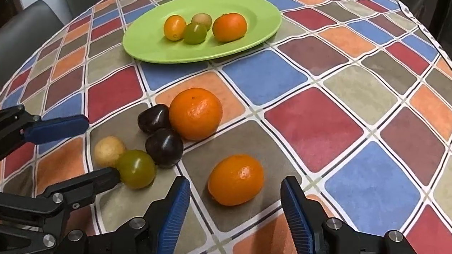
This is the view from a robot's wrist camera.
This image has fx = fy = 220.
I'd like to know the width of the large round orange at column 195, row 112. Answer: Roughly 4 centimetres.
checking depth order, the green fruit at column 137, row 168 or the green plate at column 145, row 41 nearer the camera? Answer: The green fruit.
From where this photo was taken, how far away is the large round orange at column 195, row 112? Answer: Roughly 15 centimetres.
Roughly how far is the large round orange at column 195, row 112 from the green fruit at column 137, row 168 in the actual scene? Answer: Roughly 6 centimetres.
